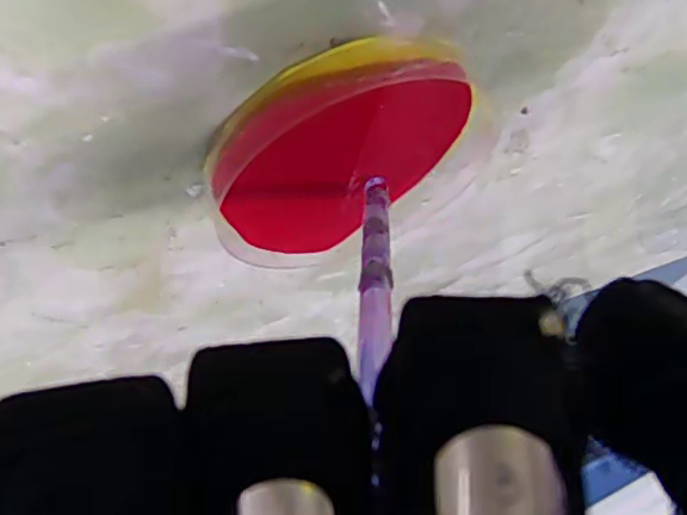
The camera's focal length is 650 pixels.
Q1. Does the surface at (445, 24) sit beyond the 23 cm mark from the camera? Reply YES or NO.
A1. NO

